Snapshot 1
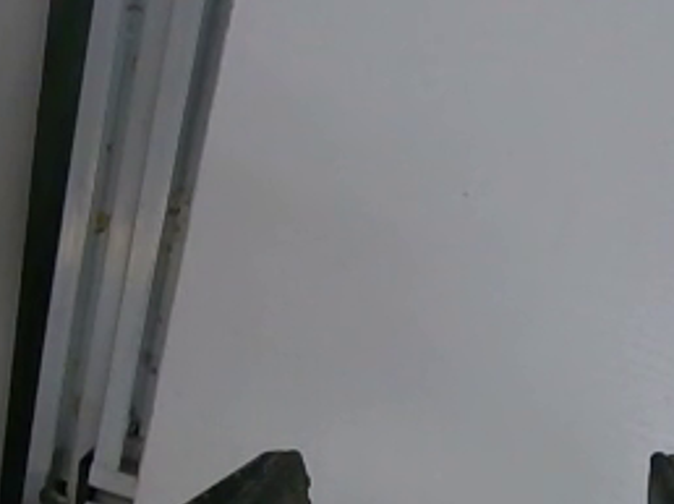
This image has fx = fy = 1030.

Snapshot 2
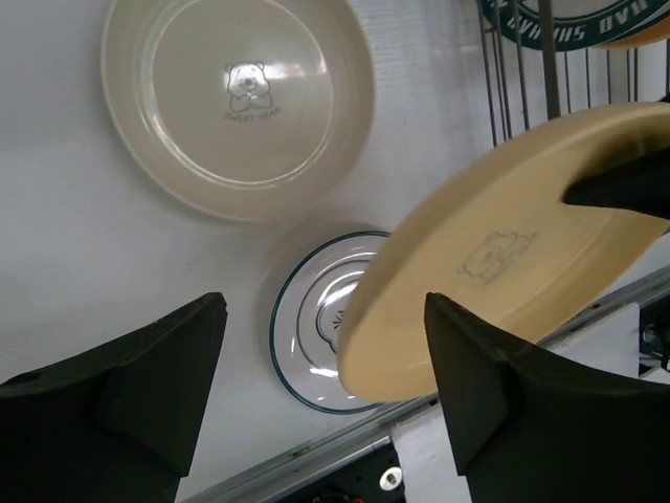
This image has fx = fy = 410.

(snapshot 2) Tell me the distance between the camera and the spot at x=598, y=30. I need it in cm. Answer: 31.4 cm.
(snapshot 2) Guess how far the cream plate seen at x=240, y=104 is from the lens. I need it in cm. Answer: 30.5 cm.
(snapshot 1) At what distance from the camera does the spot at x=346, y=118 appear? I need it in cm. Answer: 33.7 cm.
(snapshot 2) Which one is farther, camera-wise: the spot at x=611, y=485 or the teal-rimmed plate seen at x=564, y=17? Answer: The teal-rimmed plate seen at x=564, y=17.
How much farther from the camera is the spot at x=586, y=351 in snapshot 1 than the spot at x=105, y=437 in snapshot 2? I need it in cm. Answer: 26.3 cm.
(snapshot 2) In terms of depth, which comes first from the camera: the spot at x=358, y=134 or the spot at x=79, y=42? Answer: The spot at x=79, y=42.
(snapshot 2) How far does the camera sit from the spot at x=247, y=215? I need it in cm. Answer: 30.9 cm.
